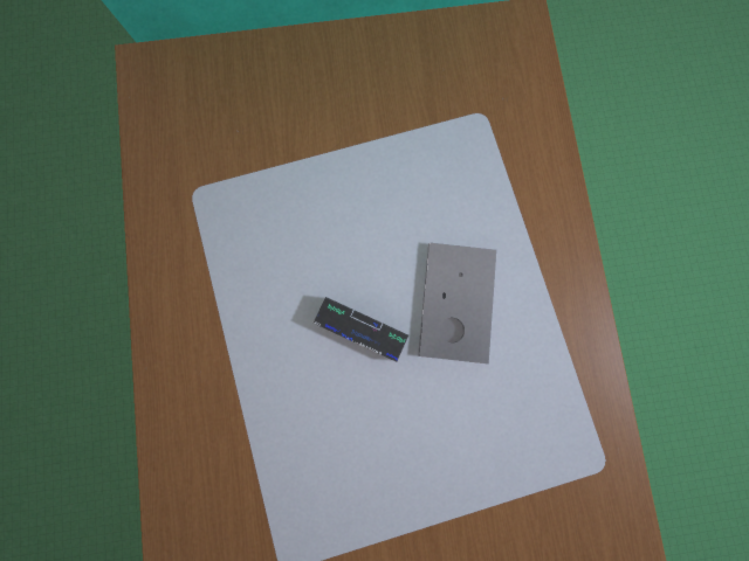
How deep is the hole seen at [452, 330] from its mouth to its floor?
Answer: 0.4 in
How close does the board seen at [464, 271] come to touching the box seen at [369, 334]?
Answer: 0.7 in
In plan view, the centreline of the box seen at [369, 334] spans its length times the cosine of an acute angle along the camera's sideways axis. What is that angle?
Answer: 25 deg
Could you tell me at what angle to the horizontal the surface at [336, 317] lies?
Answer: 0 deg
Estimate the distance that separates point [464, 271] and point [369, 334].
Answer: 6.0 in
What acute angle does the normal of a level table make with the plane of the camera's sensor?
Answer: 83 deg
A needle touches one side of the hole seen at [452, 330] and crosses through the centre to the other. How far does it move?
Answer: 1.3 in
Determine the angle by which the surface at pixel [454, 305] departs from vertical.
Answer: 90 deg
